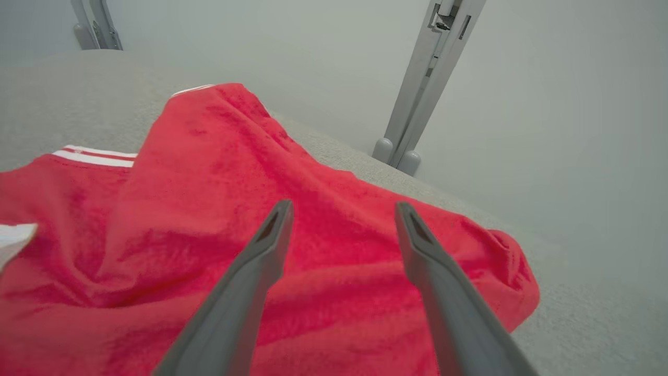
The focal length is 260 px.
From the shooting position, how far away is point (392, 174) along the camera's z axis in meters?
0.314

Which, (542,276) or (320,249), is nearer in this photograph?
(320,249)

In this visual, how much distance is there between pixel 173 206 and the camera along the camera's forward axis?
0.168 m

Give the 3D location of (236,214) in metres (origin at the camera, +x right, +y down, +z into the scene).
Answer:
(-0.069, 0.020, 0.182)

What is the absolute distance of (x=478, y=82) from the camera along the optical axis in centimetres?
44.5

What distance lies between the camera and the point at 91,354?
119 mm

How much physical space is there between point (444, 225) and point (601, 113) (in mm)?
402

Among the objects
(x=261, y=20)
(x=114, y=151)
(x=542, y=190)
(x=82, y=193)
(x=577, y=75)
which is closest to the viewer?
(x=82, y=193)

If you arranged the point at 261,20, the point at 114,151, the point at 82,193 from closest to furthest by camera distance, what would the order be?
the point at 82,193 < the point at 114,151 < the point at 261,20

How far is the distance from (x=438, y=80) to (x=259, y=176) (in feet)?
1.364

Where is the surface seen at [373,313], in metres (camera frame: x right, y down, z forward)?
(0.026, 0.079, 0.159)

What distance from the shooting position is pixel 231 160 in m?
0.202

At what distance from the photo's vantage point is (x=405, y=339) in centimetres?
15.3

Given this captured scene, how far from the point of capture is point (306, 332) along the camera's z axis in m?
0.149

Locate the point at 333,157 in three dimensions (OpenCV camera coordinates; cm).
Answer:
(0.1, -3.5, 31.2)

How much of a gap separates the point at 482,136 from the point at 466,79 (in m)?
0.113

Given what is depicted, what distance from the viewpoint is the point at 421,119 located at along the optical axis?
527 millimetres

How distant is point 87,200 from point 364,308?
8.31 inches

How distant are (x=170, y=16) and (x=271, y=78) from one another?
1.120 ft

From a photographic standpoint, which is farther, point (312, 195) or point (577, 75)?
point (577, 75)

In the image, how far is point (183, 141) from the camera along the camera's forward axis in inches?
7.91

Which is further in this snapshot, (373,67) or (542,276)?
(373,67)

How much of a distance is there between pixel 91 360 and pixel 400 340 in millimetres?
163
